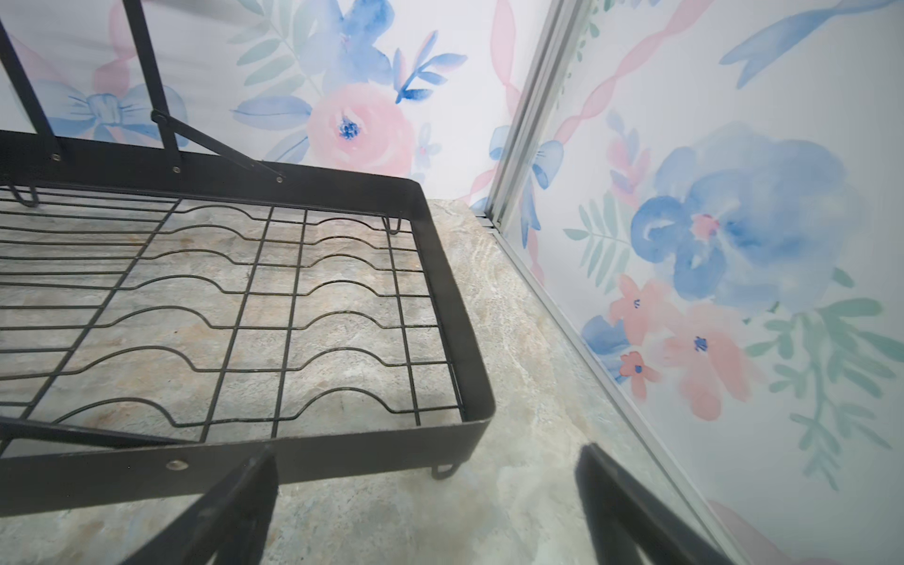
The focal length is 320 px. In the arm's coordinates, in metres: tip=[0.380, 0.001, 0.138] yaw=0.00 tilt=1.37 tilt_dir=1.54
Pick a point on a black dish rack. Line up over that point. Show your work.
Black dish rack: at (127, 189)
Spot straight below the gripper: below the image
Offset right in the image ~ -0.285 m
Offset up in the image ~ 0.260 m
Image right, in the arm's axes = (cos(yaw), sin(yaw)) = (cos(0.00), sin(0.00)) = (1.000, 0.000)
Image up, in the arm's axes = (-sin(yaw), cos(yaw)) = (0.000, 1.000)
Move = offset right * image right + offset up * image up = -0.285 * (1.000, 0.000) + 0.260 * (0.000, 1.000) = (-0.285, 0.260) m
Target = tip + move = (0.380, 0.001) + (-0.285, 0.260) = (0.095, 0.261) m
Length of the move = sqrt((-0.285)**2 + 0.260**2) = 0.386 m
Lined up before the move (within 0.02 m)? 0.386 >= 0.02, so no
